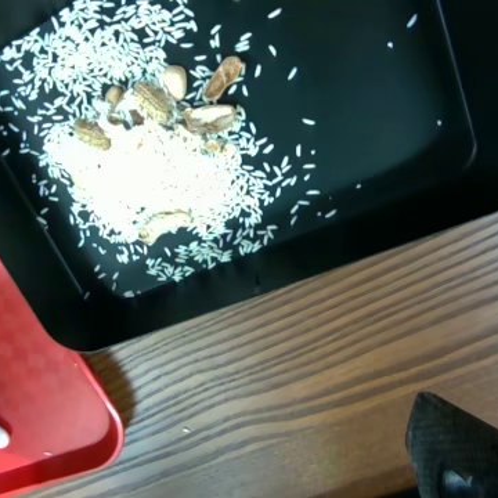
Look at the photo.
Work out where to send the fingers, relative to themselves, to reach the black tray at 446,83.
(A) left by 12.7 cm / down by 5.3 cm / forward by 16.7 cm
(B) right by 12.7 cm / up by 5.3 cm / forward by 16.7 cm
(C) left by 12.7 cm / up by 5.3 cm / forward by 16.7 cm
(D) right by 12.7 cm / down by 5.3 cm / forward by 16.7 cm
B
